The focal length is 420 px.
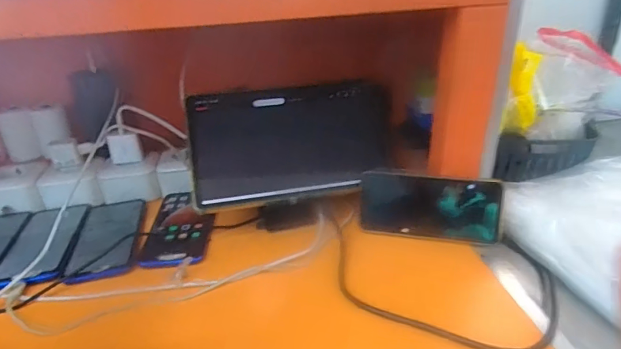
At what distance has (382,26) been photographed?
31.68 inches

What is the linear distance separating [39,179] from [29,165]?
0.071 metres

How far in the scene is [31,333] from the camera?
412mm

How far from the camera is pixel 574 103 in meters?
0.635

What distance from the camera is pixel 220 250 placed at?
1.698ft

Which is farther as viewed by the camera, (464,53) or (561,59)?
(561,59)

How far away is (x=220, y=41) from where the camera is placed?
0.684 metres

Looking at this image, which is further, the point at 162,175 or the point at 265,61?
the point at 265,61

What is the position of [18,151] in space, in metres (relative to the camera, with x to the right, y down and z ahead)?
(-0.481, -0.037, 0.700)

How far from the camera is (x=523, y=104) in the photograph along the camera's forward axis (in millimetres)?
621

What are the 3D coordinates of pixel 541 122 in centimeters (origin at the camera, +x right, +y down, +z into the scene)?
(34.7, -7.8, 63.9)

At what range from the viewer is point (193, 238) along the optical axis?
1.760 ft

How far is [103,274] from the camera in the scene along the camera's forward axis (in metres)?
0.492

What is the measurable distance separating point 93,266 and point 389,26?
642mm

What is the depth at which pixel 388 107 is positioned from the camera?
68.6 cm

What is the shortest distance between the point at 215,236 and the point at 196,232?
0.96 inches

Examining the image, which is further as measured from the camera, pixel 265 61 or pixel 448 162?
pixel 265 61

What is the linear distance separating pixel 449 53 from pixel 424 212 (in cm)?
18.8

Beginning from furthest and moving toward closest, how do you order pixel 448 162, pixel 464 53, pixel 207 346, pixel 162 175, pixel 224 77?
pixel 224 77, pixel 162 175, pixel 448 162, pixel 464 53, pixel 207 346

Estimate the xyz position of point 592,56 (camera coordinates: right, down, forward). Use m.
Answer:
(0.431, -0.180, 0.650)

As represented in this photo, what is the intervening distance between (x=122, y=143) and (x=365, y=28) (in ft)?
1.574

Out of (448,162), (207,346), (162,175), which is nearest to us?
(207,346)

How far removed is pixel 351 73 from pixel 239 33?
240mm
